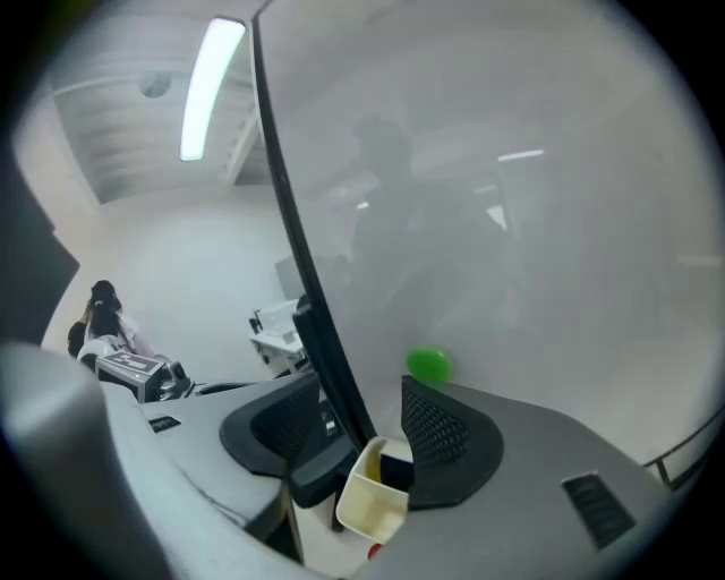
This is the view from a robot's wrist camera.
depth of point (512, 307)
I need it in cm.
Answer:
8.6 centimeters.
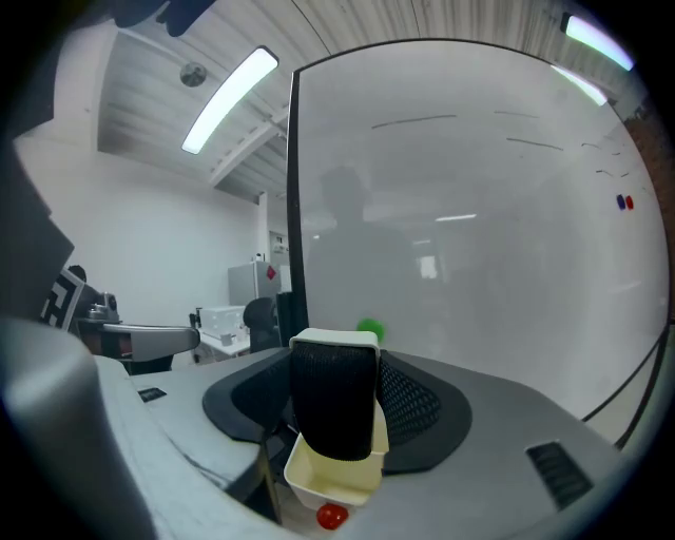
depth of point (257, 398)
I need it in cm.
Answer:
6.4 centimeters.
